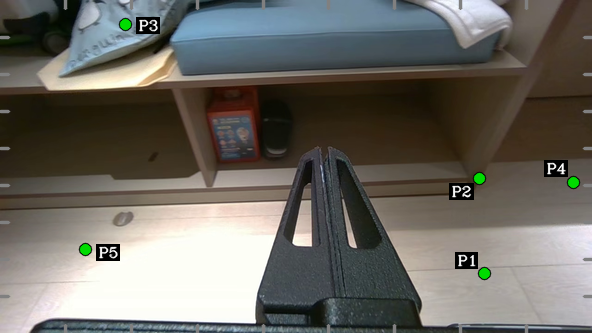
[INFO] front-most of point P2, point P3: point P3
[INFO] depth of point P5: 85.7 centimeters
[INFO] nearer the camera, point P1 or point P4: point P1
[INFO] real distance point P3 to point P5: 62.5 centimeters
